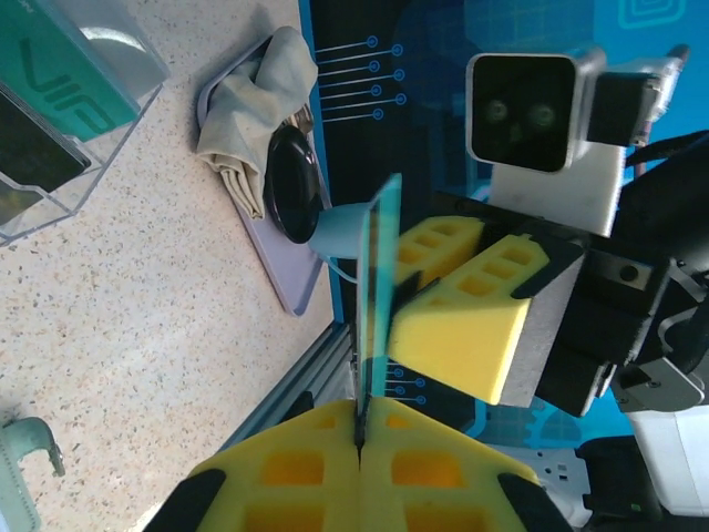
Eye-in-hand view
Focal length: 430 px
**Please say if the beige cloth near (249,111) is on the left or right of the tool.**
Left, no doubt.

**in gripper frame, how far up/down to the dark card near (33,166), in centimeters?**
The gripper's vertical error to the dark card near (33,166), expressed in its own frame, is 2.1 cm up.

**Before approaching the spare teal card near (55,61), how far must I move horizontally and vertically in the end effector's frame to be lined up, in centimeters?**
It's 14.9 cm to the left and 6.7 cm up in the gripper's frame.

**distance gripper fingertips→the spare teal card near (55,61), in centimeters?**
That's about 22.8 cm.

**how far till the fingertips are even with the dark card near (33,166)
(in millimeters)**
136 mm in the pointing direction.

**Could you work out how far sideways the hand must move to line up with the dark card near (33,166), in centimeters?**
It's 15.9 cm to the left.

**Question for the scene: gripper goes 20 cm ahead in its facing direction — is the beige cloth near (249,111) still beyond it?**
yes

